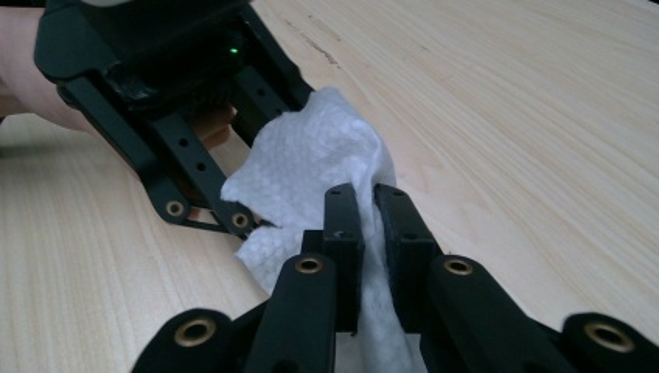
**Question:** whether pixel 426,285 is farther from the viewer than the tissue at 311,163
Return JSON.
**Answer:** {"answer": false}

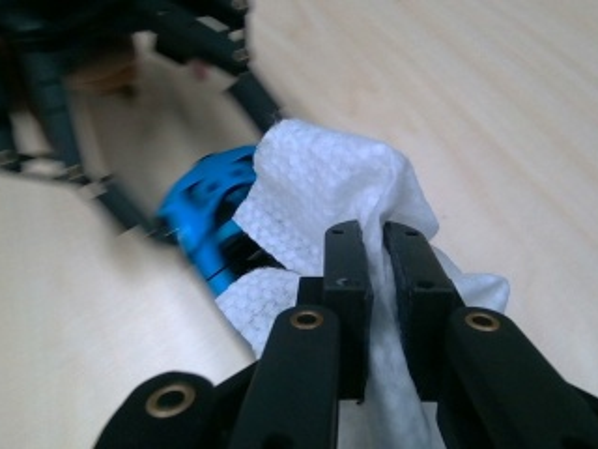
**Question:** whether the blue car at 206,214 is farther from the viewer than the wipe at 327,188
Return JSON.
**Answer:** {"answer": true}

